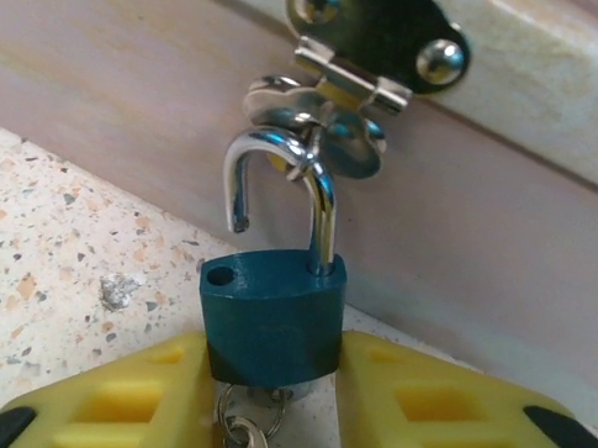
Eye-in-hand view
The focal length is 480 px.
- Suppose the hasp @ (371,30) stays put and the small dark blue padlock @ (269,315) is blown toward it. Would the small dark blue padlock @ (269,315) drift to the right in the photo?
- yes
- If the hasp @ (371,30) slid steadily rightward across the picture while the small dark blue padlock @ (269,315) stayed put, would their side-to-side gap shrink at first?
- no
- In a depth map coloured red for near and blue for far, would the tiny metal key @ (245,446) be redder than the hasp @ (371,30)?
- no
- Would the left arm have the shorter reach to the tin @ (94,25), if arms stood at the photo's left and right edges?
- yes
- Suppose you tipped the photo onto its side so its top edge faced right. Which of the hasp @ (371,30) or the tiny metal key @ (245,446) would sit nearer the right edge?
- the hasp
